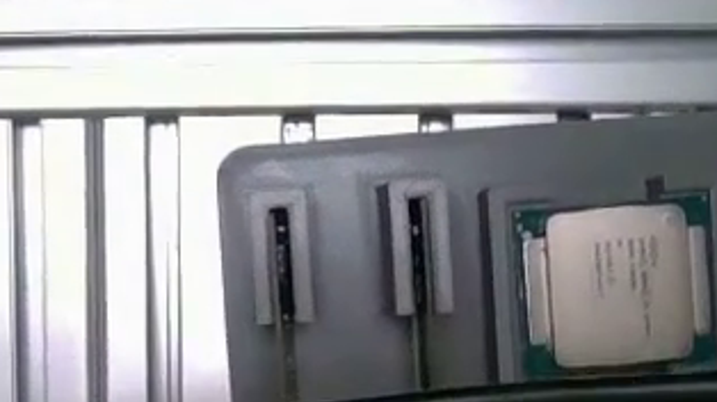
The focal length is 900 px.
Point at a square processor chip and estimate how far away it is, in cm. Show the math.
Location: (617, 277)
Endpoints: (522, 292), (709, 278)
Apparent size = √((709 − 522)² + (292 − 278)²) = 188 px
Real size ≈ 5.0 cm
Depth = focal length × real size / apparent size = 900 × 5.0 / 188 = 23.9 cm
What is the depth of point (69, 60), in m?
0.263
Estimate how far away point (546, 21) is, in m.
0.257
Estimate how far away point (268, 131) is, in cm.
26.1
